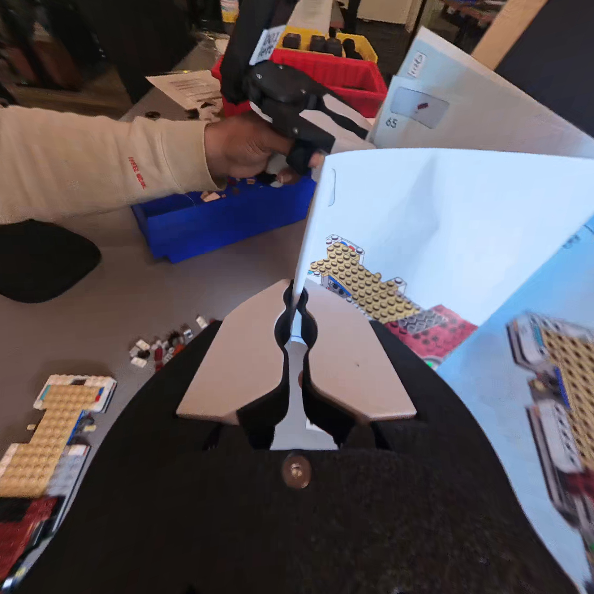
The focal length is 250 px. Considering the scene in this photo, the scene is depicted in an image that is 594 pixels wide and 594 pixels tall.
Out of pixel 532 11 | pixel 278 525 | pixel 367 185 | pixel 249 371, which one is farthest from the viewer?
pixel 532 11

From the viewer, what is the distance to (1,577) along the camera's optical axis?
0.626 ft

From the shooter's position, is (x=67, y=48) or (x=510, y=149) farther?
(x=67, y=48)

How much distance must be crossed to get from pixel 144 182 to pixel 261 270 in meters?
0.196

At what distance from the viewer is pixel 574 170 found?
9.4cm

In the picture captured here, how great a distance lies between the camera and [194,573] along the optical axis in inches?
1.50

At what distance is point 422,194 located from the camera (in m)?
0.099

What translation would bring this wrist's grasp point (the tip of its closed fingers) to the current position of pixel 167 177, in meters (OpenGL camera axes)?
(-0.152, 0.132, -0.149)

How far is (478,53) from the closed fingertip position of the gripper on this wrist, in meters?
0.206

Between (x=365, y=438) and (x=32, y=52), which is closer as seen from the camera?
(x=365, y=438)

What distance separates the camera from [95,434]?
0.269 m

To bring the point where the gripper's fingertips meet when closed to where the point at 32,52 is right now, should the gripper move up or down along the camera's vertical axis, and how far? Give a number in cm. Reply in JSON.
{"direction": "up", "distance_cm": 222.3}

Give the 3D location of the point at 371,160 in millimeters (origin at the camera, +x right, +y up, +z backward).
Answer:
(28, 51, -94)

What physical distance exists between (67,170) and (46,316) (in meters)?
0.197

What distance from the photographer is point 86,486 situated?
5.1 cm

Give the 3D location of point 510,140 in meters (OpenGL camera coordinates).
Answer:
(0.112, 0.082, -0.131)

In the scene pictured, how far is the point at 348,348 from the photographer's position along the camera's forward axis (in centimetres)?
8.3

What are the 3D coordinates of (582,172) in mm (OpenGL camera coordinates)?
(108, 47, -94)

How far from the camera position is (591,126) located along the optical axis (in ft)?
0.365

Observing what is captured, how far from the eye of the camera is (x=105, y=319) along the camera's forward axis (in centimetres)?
34.5

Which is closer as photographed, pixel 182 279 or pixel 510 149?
pixel 510 149

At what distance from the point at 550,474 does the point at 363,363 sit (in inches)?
4.62

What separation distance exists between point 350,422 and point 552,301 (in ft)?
0.399

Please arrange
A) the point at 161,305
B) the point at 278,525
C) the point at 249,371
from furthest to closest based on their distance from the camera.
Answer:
1. the point at 161,305
2. the point at 249,371
3. the point at 278,525

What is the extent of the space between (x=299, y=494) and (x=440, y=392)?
0.153 feet

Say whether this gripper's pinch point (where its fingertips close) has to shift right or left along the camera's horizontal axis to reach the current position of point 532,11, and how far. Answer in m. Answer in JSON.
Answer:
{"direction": "right", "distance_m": 0.136}

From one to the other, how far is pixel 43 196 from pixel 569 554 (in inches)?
20.11
